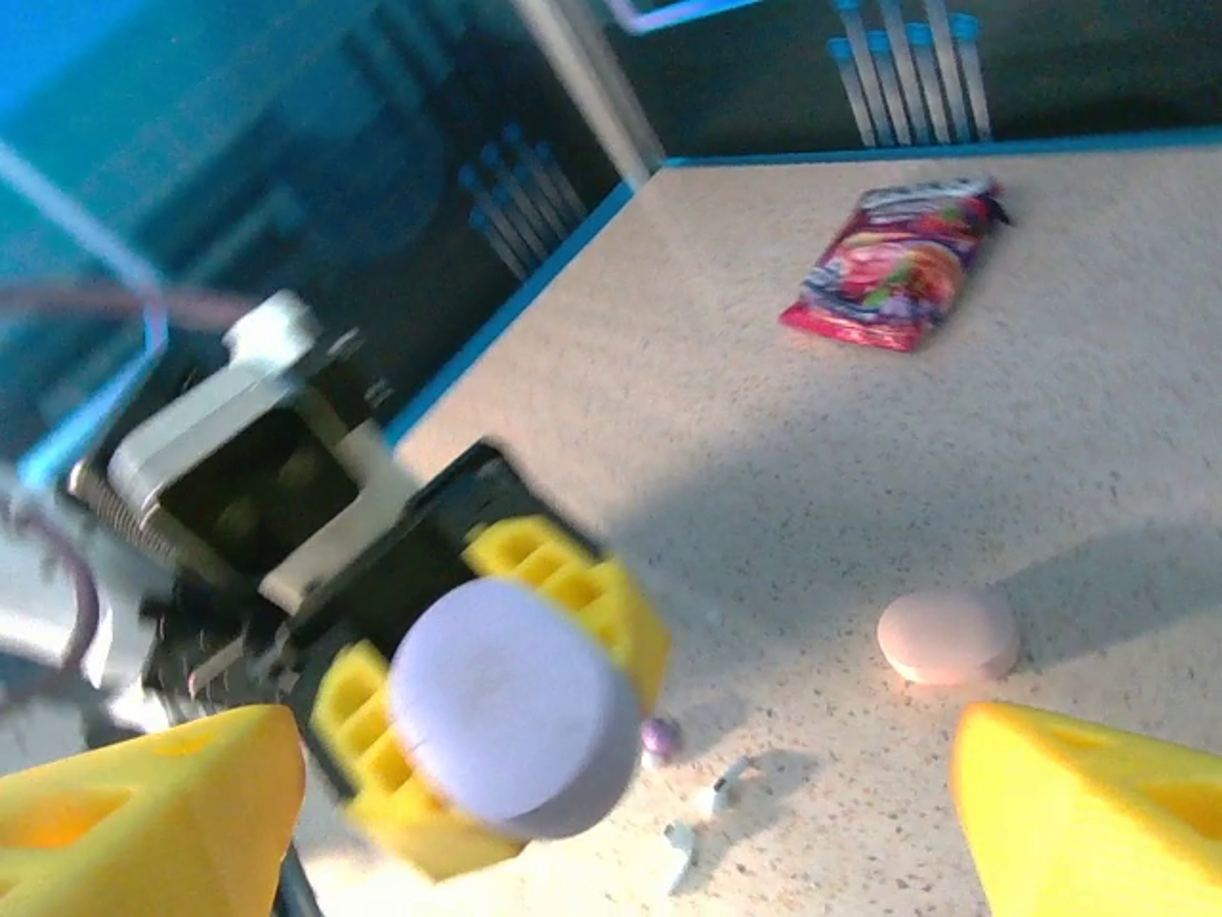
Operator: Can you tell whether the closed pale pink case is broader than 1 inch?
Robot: yes
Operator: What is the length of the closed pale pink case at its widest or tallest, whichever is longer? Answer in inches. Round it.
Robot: 2 inches
